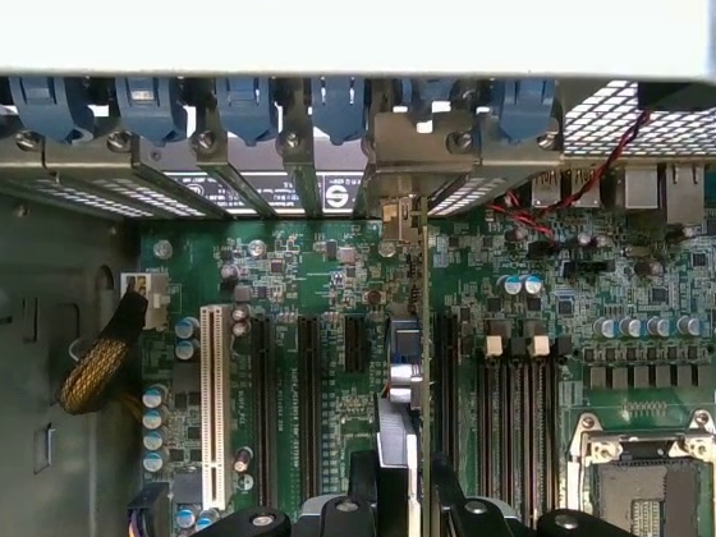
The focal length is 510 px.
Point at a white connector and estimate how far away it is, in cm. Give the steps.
Pixel: (217, 400)
Edges: (216, 304), (216, 508)
Apparent size = 508 - 304 = 204 px
Physical size ≈ 8.6 cm
Depth = focal length * physical size / apparent size = 510 * 8.6 / 204 = 21.5 cm
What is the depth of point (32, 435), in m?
0.16
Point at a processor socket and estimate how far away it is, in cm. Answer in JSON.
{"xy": [648, 491], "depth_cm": 23.2}
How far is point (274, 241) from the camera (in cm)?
22.8
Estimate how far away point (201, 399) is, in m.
0.22
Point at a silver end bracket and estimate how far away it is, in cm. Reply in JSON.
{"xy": [412, 146], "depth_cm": 12.0}
